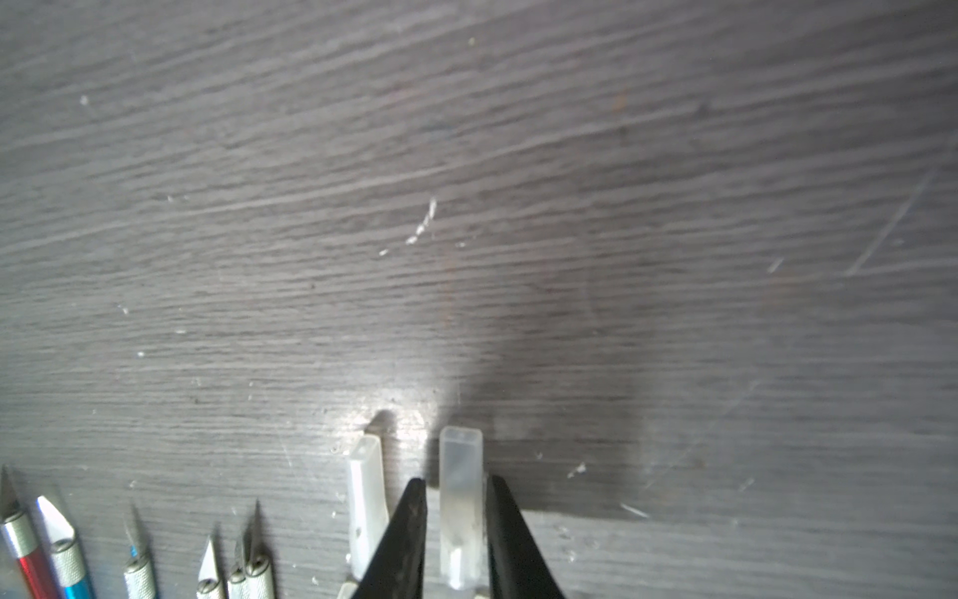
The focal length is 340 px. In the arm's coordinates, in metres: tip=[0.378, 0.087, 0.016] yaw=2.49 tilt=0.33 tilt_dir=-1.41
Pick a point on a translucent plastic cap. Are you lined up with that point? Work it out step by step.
Translucent plastic cap: at (460, 455)
Spot straight below the gripper: (466, 491)
Offset right in the image ≈ -0.003 m
Offset up in the image ≈ 0.010 m
Image right, in the arm's axes = (cos(yaw), sin(yaw)) = (cos(2.49), sin(2.49)) = (-0.795, 0.606)
Image up, in the arm's axes = (-sin(yaw), cos(yaw)) = (-0.606, -0.795)
Move = offset right × image right + offset up × image up = -0.003 × (-0.795, 0.606) + 0.010 × (-0.606, -0.795) = (-0.004, -0.010) m
Goal = tip + move = (0.378, 0.087) + (-0.004, -0.010) = (0.374, 0.077) m
Length of the move = √((-0.004)² + (-0.010)²) = 0.011 m
Lined up (within 0.02 m)? 0.011 < 0.02, so yes
